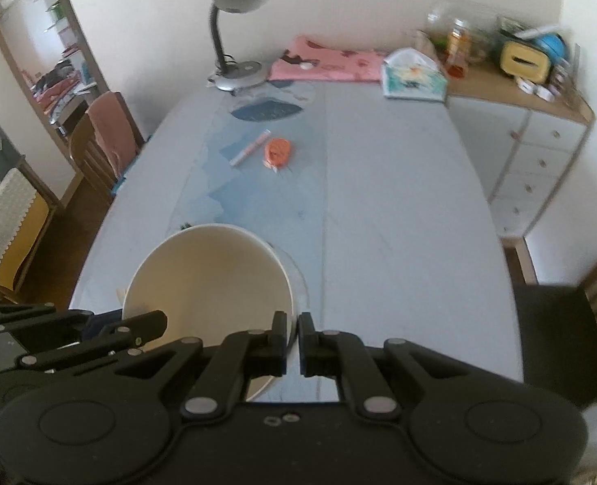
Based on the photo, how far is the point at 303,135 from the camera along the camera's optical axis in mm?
639

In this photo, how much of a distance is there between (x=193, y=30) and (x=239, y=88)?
36.4 centimetres

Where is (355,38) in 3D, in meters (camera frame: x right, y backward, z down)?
(0.198, -0.853, -0.698)

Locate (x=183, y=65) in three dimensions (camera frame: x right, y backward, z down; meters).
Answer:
(-0.436, -0.958, -0.680)

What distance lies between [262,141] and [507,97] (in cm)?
72.2

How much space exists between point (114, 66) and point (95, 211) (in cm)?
109.4

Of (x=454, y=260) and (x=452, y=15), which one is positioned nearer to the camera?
(x=454, y=260)

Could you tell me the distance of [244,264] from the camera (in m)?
0.18

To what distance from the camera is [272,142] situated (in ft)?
2.00

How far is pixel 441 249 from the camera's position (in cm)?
44.8

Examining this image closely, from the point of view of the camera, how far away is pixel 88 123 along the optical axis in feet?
2.89

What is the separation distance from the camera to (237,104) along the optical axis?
755 mm

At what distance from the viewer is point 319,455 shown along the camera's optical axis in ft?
0.14

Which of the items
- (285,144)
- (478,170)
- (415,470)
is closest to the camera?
(415,470)

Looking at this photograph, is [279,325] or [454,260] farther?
[454,260]

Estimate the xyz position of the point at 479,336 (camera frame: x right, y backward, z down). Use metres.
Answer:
(0.260, -0.363, 0.133)

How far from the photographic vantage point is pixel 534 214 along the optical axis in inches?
39.86

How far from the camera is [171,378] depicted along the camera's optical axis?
6.4 centimetres

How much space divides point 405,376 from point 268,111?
745mm

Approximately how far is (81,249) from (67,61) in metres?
2.78

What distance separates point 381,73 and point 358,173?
1.101 ft

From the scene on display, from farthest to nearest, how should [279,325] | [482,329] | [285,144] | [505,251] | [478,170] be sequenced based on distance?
[505,251] > [478,170] > [285,144] > [482,329] > [279,325]

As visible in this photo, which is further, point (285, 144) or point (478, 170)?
point (478, 170)
